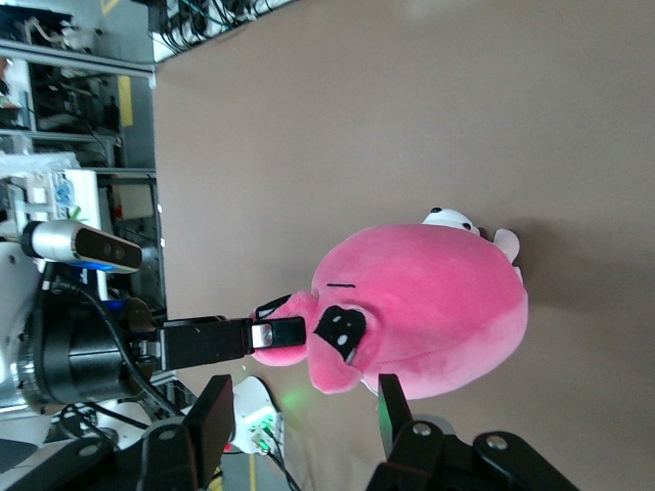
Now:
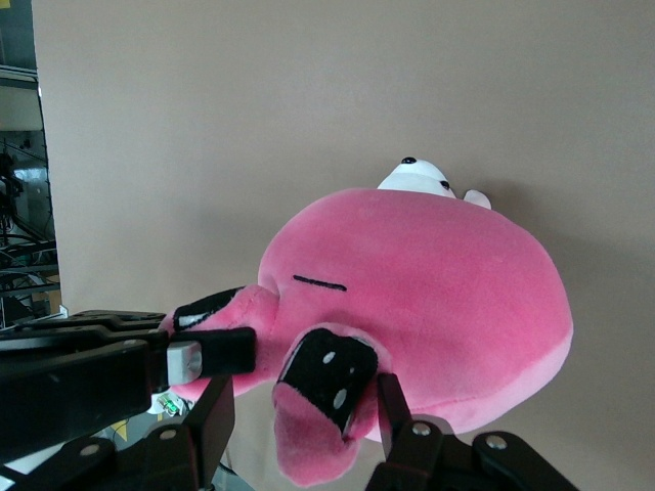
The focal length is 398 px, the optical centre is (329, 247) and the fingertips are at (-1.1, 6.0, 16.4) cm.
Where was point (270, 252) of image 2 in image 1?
[316, 274]
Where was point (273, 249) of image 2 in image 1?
[318, 271]
